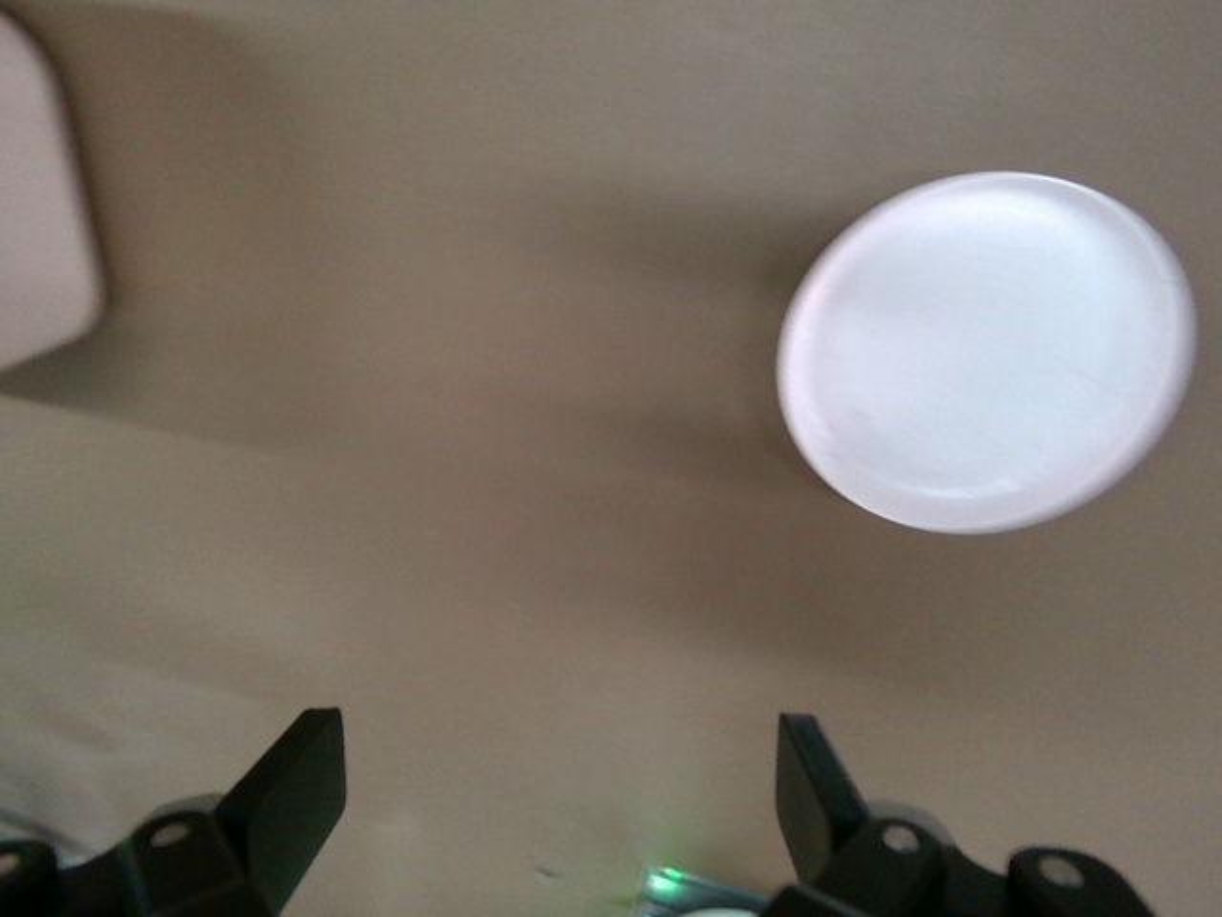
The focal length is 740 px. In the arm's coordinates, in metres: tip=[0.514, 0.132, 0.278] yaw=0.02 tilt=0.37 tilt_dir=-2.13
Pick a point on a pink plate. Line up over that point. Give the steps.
Pink plate: at (984, 354)
Spot straight below the gripper: (694, 366)
Offset right in the image ≈ 0.148 m
Offset up in the image ≈ 0.016 m
Image right, in the arm's axes = (cos(yaw), sin(yaw)) = (cos(0.02), sin(0.02)) = (1.000, 0.020)
Image up, in the arm's axes = (-sin(yaw), cos(yaw)) = (-0.020, 1.000)
Move = offset right * image right + offset up * image up = 0.148 * (1.000, 0.020) + 0.016 * (-0.020, 1.000) = (0.148, 0.019) m
Target = tip + move = (0.514, 0.132) + (0.148, 0.019) = (0.662, 0.151) m
Length of the move = sqrt(0.148^2 + 0.019^2) = 0.149 m
Already lined up (within 0.02 m)? 0.149 >= 0.02, so no
